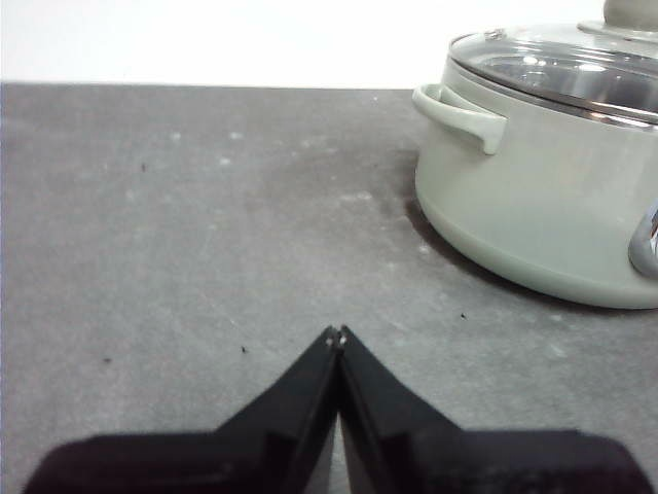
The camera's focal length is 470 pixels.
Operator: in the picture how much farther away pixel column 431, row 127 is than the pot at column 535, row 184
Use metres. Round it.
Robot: 0.07 meters
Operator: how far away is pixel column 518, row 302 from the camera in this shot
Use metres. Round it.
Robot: 0.33 meters
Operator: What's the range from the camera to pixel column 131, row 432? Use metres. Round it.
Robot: 0.22 meters
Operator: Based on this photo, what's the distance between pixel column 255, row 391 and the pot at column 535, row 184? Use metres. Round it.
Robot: 0.20 meters
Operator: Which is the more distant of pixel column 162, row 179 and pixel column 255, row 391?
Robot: pixel column 162, row 179
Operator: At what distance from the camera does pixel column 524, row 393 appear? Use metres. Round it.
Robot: 0.27 meters
